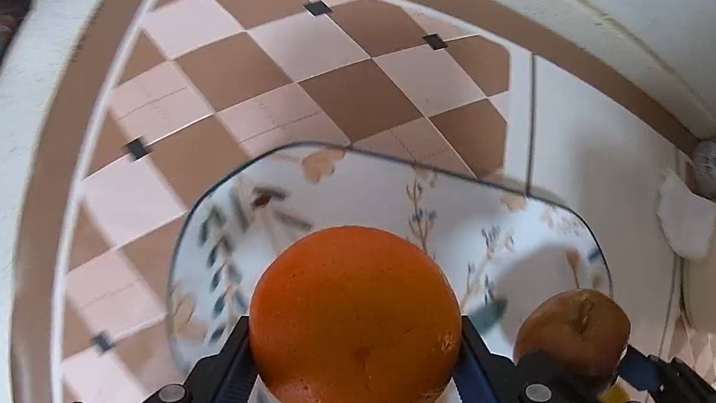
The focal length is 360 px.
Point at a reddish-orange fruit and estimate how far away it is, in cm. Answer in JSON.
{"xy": [354, 319], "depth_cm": 9.0}
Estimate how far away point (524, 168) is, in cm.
22.6
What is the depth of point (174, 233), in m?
0.182
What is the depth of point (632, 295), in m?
0.243
